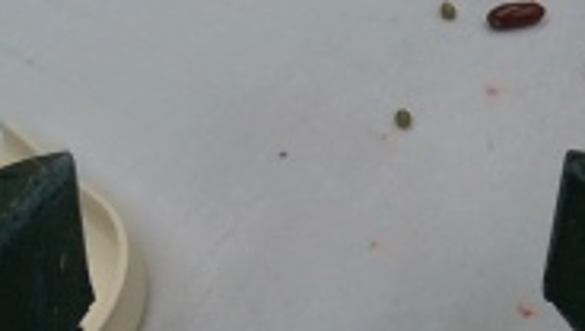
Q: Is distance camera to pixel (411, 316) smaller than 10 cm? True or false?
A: false
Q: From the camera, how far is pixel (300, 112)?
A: 21.9 cm
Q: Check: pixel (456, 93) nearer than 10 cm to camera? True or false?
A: false
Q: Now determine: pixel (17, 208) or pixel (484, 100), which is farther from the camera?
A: pixel (484, 100)
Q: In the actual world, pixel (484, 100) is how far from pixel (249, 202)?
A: 7.4 cm
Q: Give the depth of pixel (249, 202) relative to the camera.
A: 20.0 cm
